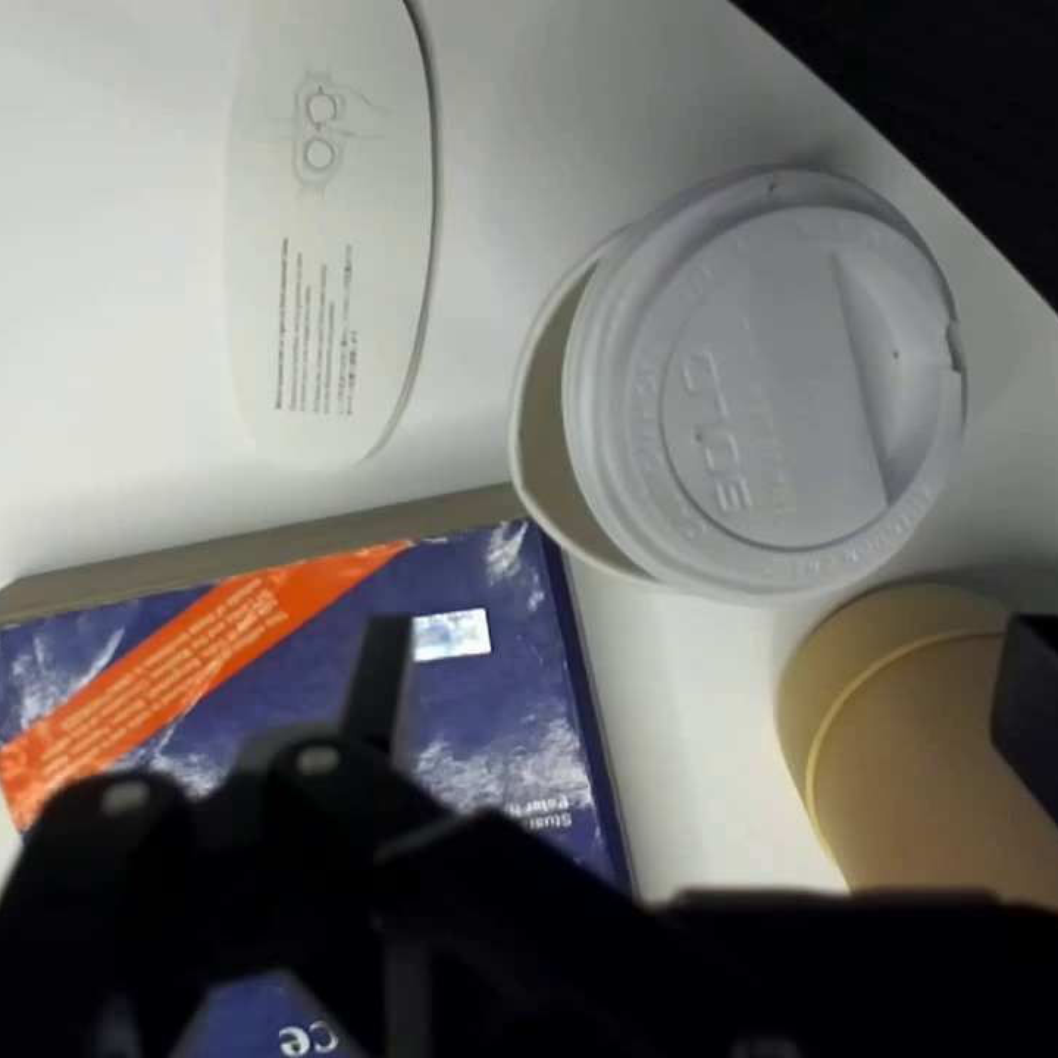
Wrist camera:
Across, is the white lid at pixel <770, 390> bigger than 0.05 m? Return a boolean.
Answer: True
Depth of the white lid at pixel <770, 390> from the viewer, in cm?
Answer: 21.4
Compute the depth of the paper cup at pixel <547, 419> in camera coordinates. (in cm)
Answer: 23.4
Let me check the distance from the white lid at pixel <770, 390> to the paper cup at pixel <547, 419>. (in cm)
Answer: 4.8
